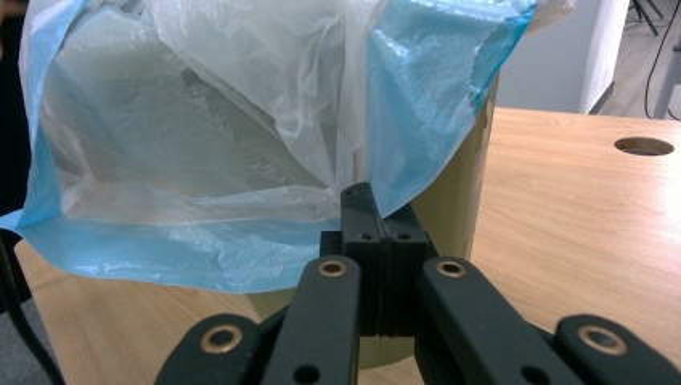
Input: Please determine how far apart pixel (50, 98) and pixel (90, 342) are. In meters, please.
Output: roughly 0.214 m
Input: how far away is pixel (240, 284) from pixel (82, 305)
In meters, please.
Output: roughly 0.267 m
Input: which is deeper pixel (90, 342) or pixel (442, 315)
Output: pixel (90, 342)
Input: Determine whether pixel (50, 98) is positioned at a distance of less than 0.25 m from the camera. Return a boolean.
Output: true
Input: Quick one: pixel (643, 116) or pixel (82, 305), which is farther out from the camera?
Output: pixel (643, 116)
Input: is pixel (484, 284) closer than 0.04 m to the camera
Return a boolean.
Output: false
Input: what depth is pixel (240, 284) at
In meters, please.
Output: roughly 0.136 m
